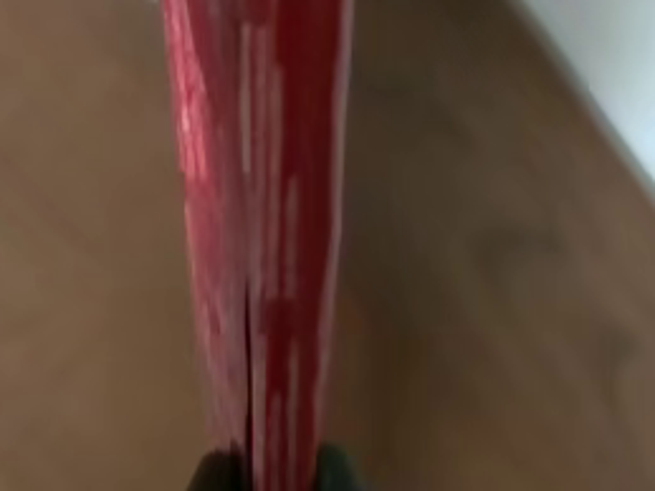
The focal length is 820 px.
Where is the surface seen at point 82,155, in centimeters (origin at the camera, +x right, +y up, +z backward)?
(-8.8, 3.2, -28.7)

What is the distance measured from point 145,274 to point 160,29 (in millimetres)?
91

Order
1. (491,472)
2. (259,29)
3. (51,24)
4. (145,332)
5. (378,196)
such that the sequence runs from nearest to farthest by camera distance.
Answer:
(259,29) → (51,24) → (145,332) → (378,196) → (491,472)

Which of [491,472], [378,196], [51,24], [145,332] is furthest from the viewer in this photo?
[491,472]

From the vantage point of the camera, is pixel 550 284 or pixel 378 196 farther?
pixel 550 284

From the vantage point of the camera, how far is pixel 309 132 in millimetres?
80

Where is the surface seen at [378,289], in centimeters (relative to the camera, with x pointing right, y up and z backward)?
(2.1, -1.9, -35.4)

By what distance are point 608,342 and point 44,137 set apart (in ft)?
0.961

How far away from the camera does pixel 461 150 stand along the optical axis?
37.3 cm

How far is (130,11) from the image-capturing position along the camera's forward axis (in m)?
0.293

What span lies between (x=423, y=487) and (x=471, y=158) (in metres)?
0.148

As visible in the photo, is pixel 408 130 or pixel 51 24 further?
pixel 408 130

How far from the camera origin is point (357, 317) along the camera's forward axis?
0.349 metres

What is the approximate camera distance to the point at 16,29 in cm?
27.3

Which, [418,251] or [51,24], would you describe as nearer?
[51,24]

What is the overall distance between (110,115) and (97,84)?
12mm

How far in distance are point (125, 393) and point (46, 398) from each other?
0.094 feet

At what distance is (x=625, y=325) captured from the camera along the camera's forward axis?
431mm

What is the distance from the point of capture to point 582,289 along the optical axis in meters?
0.414

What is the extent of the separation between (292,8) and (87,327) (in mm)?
235

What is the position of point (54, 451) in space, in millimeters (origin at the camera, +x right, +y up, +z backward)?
(-98, -74, -288)

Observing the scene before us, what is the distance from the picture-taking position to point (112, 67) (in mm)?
291

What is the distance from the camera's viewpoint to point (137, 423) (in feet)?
0.995
